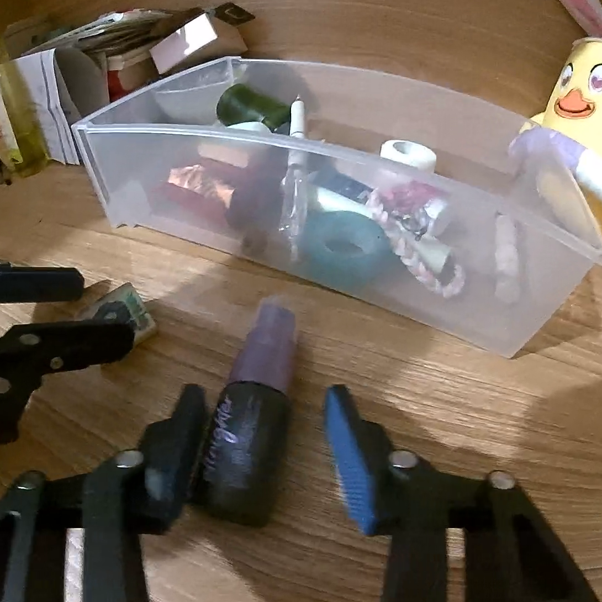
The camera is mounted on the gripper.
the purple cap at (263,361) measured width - 0.7 inches
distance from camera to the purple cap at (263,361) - 4.7 inches
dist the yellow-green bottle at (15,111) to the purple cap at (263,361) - 14.7 inches
